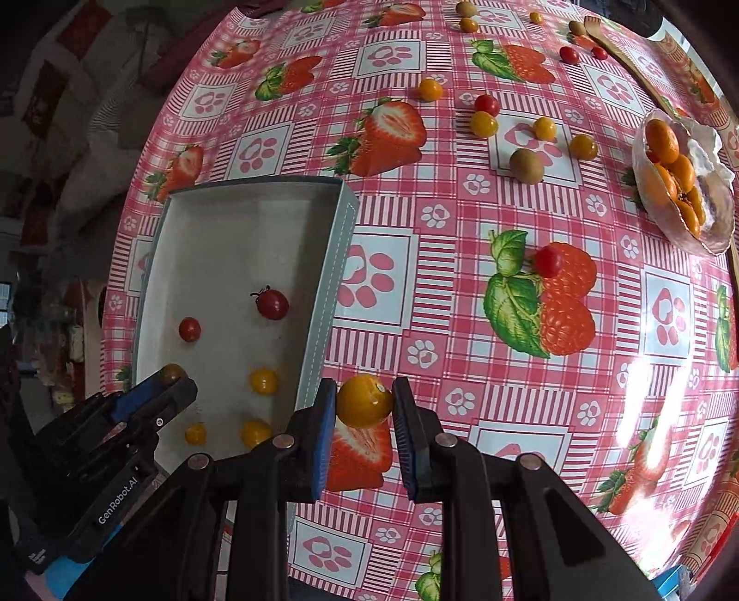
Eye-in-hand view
In three-dimensional space, how far apart are the point at [167, 431] and the point at [554, 216]?
Answer:
roughly 42.2 cm
In three-dimensional space, how far apart are the point at [392, 177] and the point at [138, 168]?
Answer:
roughly 30.1 cm
In three-dimensional space, how far apart are the point at [596, 421] and the point at [589, 296]?
Answer:
roughly 8.9 cm
hey which is further back, the point at [138, 168] or the point at [589, 296]
Answer:
It would be the point at [138, 168].
Could you check which is nearer to the camera, the point at [290, 152] or the point at [596, 421]?
Answer:
The closer one is the point at [596, 421].
Is the point at [554, 216] set back farther from the camera than the point at [167, 431]?
Answer:
no
From this vantage point, how far off is the point at [392, 177]?
Answer:
The point at [392, 177] sits about 19.7 cm away.
